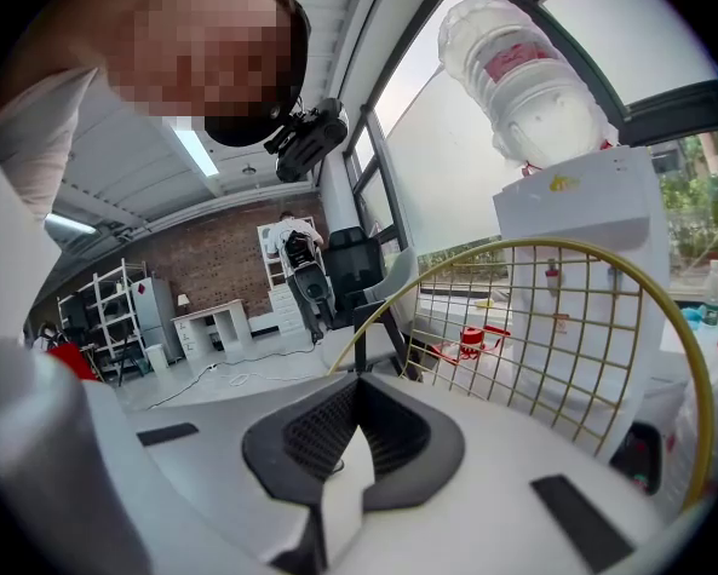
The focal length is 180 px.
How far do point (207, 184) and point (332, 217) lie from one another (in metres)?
2.242

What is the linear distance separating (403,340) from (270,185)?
398.2 cm

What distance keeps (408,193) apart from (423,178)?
0.828 ft

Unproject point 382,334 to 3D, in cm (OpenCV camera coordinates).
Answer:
(10.9, 22.5, 84.5)

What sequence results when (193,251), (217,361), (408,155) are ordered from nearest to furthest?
(408,155), (217,361), (193,251)

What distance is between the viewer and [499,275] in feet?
3.473

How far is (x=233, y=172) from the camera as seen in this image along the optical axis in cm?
242.4

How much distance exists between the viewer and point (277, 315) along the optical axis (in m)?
2.887

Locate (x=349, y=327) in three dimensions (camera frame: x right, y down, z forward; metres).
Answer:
(-0.055, 0.230, 1.030)

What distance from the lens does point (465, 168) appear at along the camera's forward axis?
97.3 centimetres

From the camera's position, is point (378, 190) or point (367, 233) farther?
point (367, 233)

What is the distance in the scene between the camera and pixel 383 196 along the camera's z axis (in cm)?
212.7

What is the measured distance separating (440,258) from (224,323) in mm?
3155

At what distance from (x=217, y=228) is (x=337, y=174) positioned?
2465 mm

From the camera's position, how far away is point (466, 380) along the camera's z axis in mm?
370

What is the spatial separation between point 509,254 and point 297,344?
99.78 inches

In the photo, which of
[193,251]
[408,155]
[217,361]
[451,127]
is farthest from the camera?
[193,251]

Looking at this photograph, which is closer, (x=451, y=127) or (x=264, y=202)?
(x=451, y=127)

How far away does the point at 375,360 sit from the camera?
64.5cm

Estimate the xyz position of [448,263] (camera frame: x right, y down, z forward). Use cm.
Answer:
(18.3, -4.9, 34.8)

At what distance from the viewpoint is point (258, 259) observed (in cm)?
317.6

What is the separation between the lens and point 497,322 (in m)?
0.725
